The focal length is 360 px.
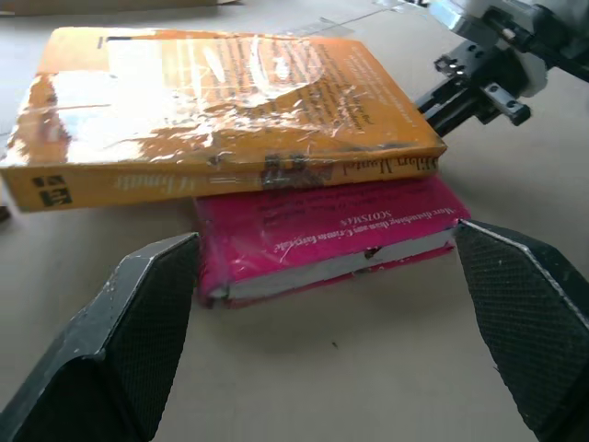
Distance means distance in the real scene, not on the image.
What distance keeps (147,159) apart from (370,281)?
13.1cm

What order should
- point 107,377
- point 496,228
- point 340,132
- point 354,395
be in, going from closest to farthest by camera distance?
point 107,377 < point 496,228 < point 354,395 < point 340,132

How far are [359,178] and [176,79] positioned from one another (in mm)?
122

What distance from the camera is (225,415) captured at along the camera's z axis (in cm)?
14.1

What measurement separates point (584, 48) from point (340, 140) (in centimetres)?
14.8

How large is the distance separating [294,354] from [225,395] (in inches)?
1.37

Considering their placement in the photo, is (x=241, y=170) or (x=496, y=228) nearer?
(x=496, y=228)

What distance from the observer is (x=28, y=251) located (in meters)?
0.181

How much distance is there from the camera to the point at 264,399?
5.83 inches

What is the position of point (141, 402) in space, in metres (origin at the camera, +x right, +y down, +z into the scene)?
(-0.027, 0.032, 0.064)

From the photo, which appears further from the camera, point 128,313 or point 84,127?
point 84,127

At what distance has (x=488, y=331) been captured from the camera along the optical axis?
8.4 cm

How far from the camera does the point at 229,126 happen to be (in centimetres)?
19.3

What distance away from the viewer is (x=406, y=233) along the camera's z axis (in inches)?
7.75

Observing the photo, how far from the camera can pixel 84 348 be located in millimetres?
57

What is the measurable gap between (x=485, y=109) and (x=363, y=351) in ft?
0.648

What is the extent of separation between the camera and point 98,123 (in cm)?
17.4

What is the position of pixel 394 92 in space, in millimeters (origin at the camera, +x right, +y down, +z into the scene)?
(70, -91, 252)

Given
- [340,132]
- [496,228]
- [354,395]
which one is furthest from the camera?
[340,132]

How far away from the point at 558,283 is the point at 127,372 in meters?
0.078

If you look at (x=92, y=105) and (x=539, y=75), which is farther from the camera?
(x=539, y=75)

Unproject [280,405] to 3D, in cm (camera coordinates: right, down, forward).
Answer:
(-0.6, 7.5, 14.7)

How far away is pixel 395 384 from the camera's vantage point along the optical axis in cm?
16.1
